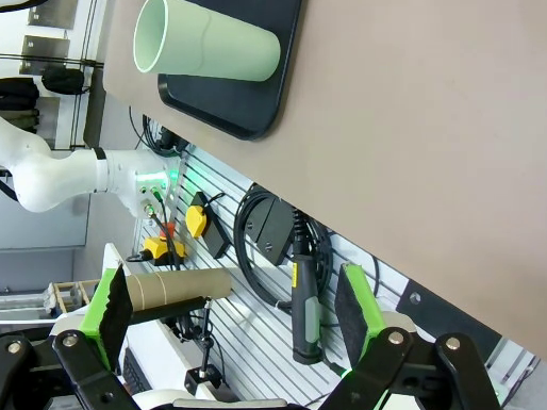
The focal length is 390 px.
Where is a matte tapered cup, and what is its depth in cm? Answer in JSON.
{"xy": [182, 37], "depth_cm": 36.6}
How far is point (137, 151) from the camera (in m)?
0.982
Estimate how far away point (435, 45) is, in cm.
28.9
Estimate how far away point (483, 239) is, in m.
0.255
